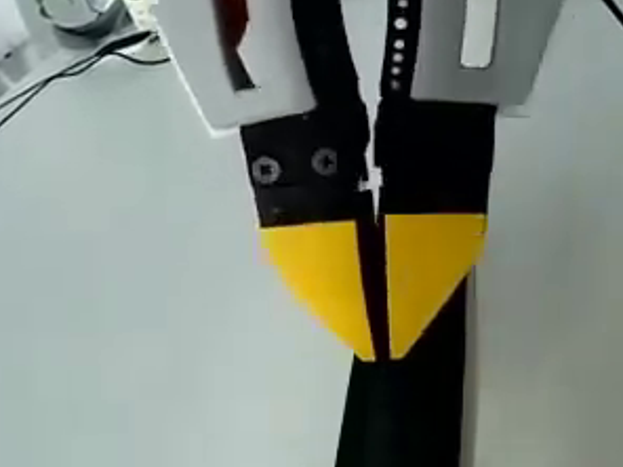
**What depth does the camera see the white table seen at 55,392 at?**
7.2 inches

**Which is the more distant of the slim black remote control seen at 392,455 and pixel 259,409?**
Pixel 259,409

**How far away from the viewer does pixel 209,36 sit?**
2.9 inches

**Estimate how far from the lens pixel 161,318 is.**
7.7 inches

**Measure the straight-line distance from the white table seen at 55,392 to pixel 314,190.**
7.1 inches

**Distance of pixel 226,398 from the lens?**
6.3 inches

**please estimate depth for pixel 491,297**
6.4 inches

